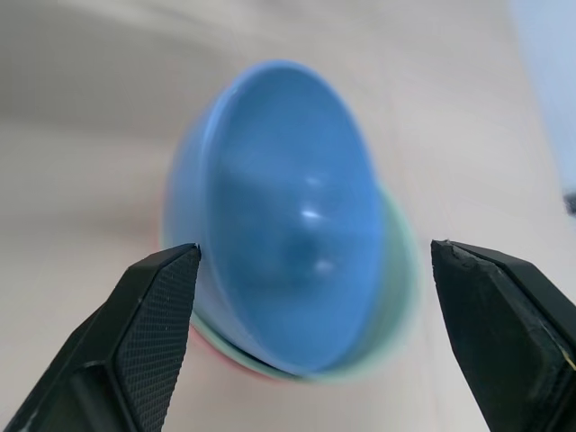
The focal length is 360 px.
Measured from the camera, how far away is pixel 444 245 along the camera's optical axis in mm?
94

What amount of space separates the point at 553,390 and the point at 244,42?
1.006 feet

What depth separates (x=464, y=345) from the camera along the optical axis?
82 millimetres

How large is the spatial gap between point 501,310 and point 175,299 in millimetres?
69

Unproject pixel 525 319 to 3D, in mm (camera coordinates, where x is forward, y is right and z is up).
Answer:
(63, 43, -19)

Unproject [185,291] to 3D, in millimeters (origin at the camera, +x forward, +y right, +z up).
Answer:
(92, -25, -20)

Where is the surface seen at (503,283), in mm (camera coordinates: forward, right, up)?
(70, 44, -14)

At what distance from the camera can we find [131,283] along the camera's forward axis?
0.236 feet

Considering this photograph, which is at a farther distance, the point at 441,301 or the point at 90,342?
the point at 441,301

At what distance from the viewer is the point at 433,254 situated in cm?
10.2

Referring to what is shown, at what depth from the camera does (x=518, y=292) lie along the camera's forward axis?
6.8cm

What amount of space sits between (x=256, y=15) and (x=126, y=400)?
328mm

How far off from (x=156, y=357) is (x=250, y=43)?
289 millimetres

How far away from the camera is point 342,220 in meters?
0.214

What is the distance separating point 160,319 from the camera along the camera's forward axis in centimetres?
7.4

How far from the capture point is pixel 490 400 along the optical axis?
0.237 feet

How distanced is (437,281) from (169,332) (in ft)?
0.234

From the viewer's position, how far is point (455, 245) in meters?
0.091
